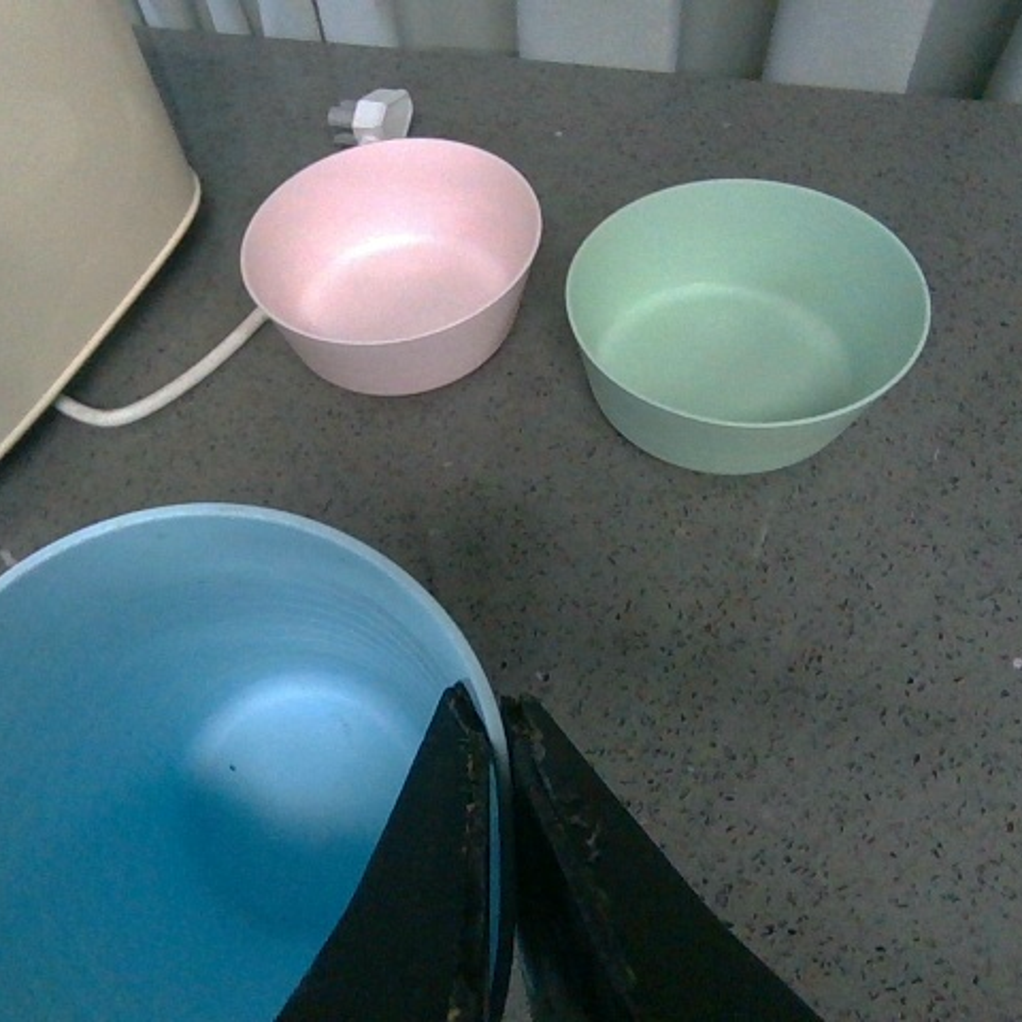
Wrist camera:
From this photo, how wide is the green bowl @ (750, 320)? A rough figure will do. Use a full sentence. The green bowl @ (750, 320) has a width of 117 mm.
Is the held cup @ (135, 790) or is the pink bowl @ (392, 260) the farther one from the camera? Use a full sentence. Seen from the camera, of the held cup @ (135, 790) and the pink bowl @ (392, 260) the further one is the pink bowl.
